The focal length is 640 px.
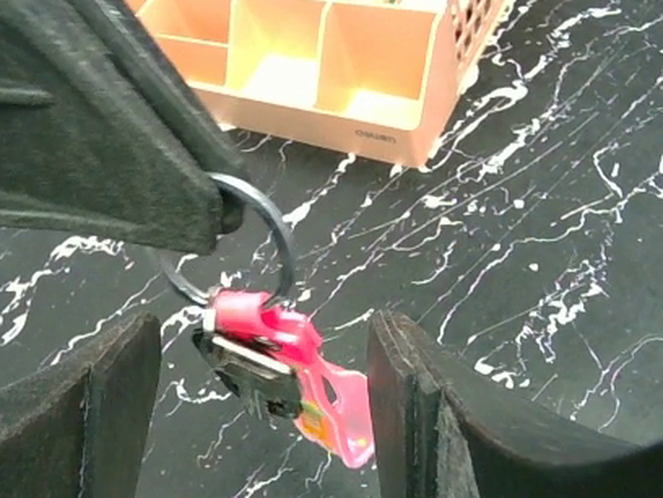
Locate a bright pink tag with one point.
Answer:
(337, 399)

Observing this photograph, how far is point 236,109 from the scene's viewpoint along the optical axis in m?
0.51

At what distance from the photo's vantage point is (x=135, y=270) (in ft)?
1.56

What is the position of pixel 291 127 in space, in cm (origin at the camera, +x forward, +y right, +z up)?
(49.4, -3.1, 9.3)

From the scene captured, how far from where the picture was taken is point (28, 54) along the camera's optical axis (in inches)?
3.82

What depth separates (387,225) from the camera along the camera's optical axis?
0.44 m

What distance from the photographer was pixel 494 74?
0.49 m

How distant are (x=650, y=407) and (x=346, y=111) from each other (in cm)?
29.4

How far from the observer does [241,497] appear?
366mm

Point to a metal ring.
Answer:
[251,231]

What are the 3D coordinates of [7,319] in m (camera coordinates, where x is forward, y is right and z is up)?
(0.481, -0.252, -0.055)

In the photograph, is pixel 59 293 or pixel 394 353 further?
pixel 59 293

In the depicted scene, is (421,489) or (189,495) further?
(189,495)

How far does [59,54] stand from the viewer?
95 mm

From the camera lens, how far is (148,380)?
13.4 centimetres

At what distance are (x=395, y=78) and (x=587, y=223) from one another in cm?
17.5

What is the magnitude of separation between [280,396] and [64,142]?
67mm

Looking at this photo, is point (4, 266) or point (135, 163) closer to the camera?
point (135, 163)

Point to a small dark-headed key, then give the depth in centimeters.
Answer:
(260,378), 13.0 centimeters
